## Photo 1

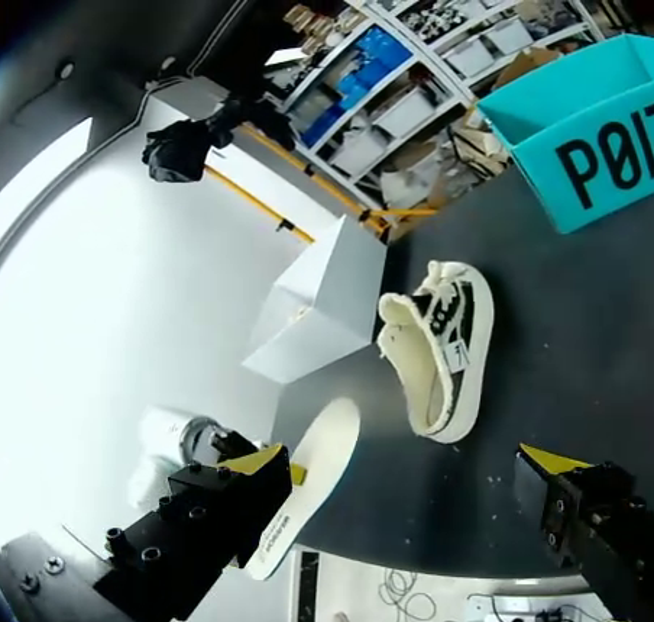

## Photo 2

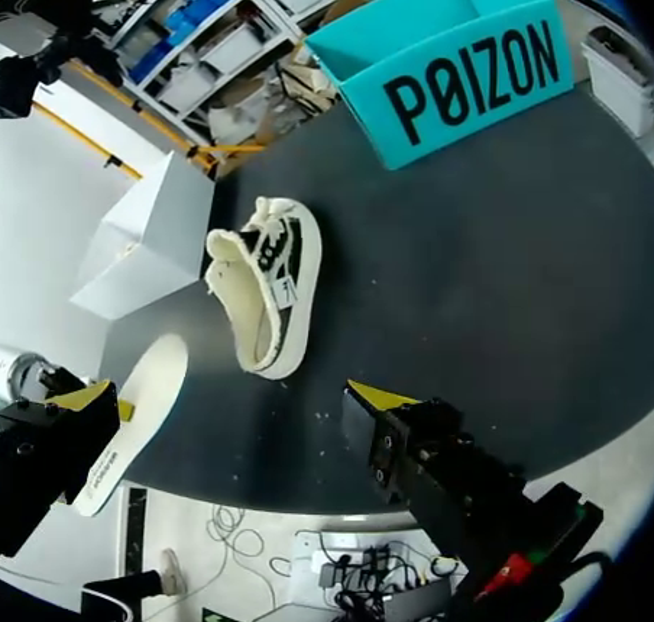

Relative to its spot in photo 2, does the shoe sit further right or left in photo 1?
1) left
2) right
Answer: 2
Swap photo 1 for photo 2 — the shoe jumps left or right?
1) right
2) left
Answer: 2
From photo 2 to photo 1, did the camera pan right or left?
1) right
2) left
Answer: 2
